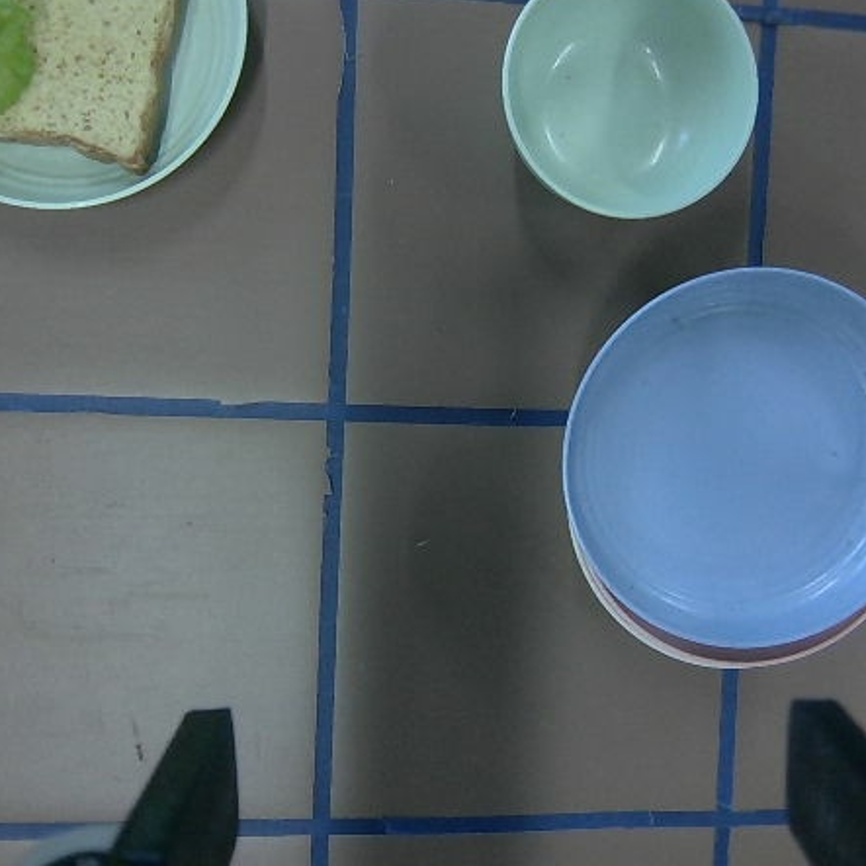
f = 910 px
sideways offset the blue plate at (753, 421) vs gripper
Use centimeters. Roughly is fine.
Right by 17 centimeters
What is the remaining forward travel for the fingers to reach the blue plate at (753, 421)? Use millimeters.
Roughly 374 millimeters
